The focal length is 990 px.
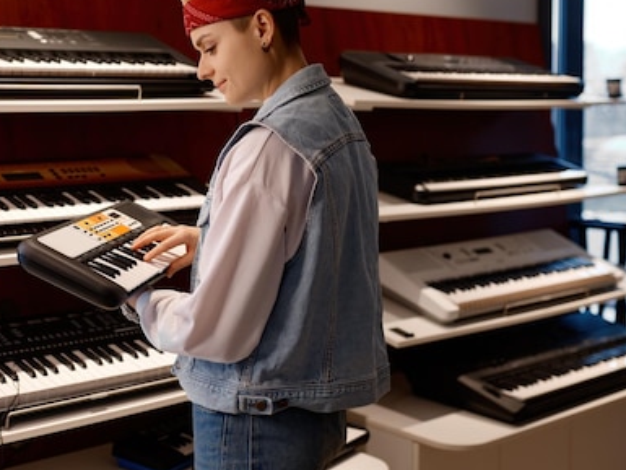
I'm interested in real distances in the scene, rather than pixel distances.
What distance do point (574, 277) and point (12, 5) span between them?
1979mm

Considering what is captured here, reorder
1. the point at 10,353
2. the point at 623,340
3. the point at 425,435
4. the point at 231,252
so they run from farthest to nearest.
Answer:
1. the point at 623,340
2. the point at 425,435
3. the point at 10,353
4. the point at 231,252

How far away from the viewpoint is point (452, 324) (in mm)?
2902

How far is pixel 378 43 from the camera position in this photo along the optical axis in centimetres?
331

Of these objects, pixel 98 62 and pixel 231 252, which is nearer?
pixel 231 252

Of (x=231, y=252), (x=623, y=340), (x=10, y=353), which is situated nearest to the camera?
(x=231, y=252)

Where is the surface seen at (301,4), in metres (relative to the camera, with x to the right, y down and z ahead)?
(-0.02, -0.38, 1.64)

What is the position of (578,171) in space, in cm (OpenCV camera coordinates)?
(90, -22, 344)

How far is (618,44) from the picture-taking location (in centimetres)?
411

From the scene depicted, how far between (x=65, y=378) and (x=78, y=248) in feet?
1.33

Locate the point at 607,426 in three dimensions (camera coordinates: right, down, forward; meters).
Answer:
(0.99, 0.64, 3.42)

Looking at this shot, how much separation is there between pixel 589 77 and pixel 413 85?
1.54 m

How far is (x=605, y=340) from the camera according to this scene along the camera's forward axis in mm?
3469

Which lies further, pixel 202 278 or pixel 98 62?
pixel 98 62

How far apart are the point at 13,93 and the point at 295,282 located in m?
0.85

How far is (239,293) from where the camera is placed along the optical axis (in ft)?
4.85

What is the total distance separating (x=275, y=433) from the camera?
1563mm

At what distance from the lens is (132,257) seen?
1.77 metres

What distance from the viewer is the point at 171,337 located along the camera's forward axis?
1.53m

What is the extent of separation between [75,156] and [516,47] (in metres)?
2.00

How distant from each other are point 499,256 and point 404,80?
827 millimetres

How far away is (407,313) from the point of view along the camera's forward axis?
2974 mm

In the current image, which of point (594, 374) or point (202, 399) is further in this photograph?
point (594, 374)
